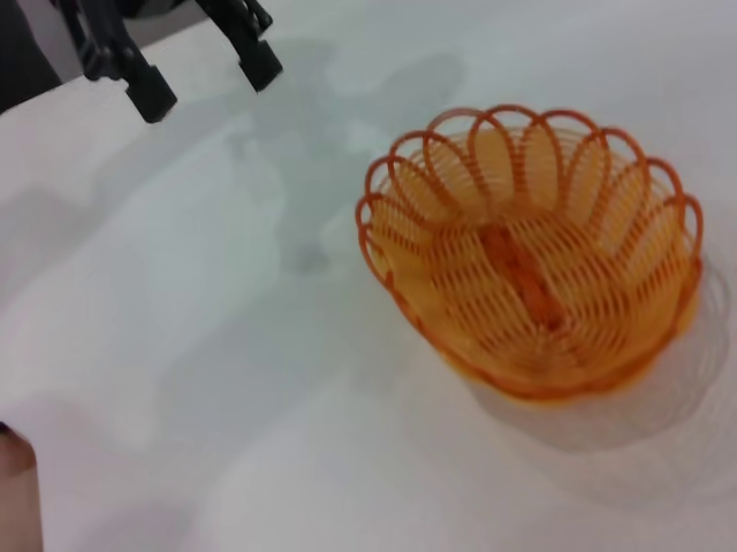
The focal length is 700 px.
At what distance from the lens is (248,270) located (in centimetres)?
41.7

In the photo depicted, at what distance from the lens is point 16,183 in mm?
555

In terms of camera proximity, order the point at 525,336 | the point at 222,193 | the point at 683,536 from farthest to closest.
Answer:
the point at 222,193
the point at 525,336
the point at 683,536

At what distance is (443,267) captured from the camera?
34.5 cm

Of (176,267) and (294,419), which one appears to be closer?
(294,419)

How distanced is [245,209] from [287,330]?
0.120 meters

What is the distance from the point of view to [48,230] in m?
0.498

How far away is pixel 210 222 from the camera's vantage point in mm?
461

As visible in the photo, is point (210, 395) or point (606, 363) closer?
point (606, 363)

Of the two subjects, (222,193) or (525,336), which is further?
(222,193)

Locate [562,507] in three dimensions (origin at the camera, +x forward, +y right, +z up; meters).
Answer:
(0.274, 0.073, -0.090)

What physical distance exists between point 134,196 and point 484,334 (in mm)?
306

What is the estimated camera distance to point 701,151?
0.400 metres

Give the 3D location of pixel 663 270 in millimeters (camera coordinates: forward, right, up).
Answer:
(294, 120, 3)

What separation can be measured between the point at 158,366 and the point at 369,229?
5.50 inches

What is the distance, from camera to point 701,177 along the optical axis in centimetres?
38.5

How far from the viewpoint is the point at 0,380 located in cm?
40.0

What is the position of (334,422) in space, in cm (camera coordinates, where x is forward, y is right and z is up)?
(32.6, -2.0, -6.8)

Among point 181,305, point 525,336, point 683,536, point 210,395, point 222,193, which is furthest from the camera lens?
point 222,193

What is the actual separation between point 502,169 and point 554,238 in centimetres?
5.0

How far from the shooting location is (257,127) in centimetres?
53.3

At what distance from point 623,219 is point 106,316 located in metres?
0.295
